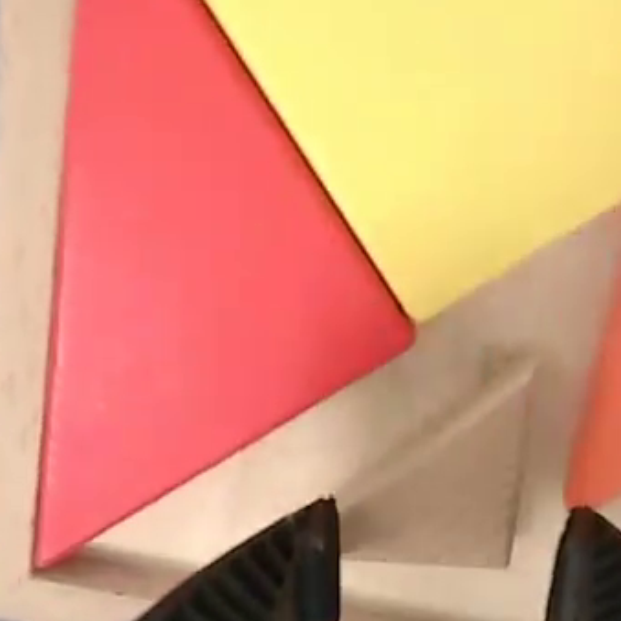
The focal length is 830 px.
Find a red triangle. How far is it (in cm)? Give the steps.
Location: (184, 268)
Edges: (56, 258), (381, 281)
Size in pixels = √((381 − 56)² + (281 − 258)²) = 326 px
True size ≈ 4.4 cm
Depth = focal length × true size / size in pixels = 830 × 4.4 / 326 = 11.2 cm
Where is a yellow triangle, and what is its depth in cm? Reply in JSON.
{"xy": [497, 103], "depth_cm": 10.4}
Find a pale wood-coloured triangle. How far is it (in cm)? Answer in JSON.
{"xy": [451, 490], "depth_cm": 12.5}
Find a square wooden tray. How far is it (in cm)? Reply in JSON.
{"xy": [15, 286], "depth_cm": 11.5}
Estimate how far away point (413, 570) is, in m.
0.136
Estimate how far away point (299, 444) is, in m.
0.129
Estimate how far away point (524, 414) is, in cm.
12.2
